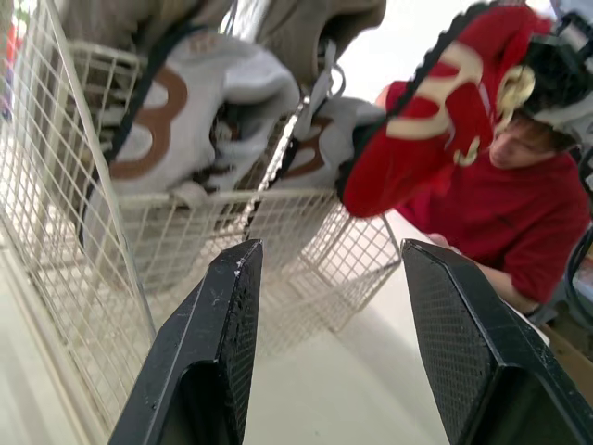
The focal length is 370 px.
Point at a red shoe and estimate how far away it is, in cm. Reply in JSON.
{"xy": [446, 115], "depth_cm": 23.3}
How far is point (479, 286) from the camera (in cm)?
6.9
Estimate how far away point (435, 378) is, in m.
0.080
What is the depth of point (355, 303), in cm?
37.1
